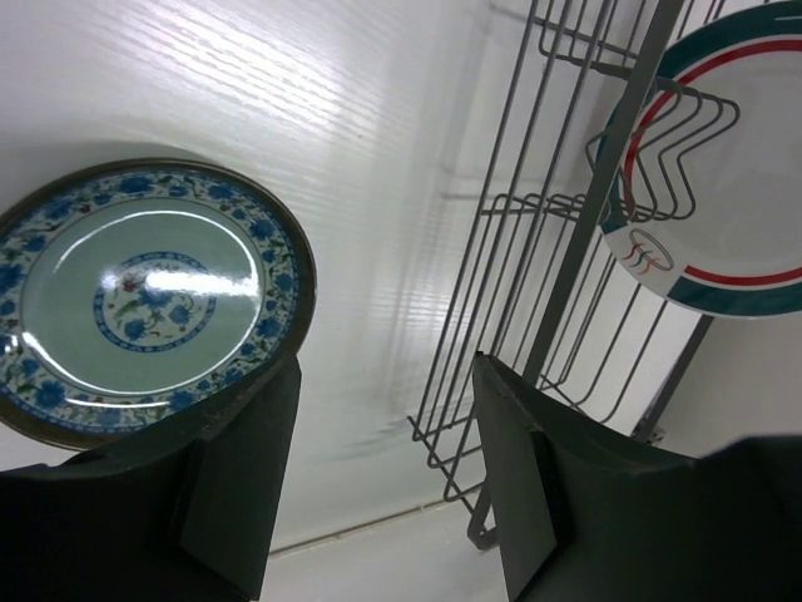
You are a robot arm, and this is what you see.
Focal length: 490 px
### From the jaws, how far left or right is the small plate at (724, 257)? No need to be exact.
About 234 mm to the right.

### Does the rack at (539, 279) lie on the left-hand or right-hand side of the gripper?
Right, that's it.

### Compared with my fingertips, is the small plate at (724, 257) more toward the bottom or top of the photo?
The small plate at (724, 257) is closer to the top edge than the fingertips.

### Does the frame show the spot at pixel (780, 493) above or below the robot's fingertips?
In the frame, the spot at pixel (780, 493) is below the robot's fingertips.

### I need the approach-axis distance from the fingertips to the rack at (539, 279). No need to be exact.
It's 209 mm.

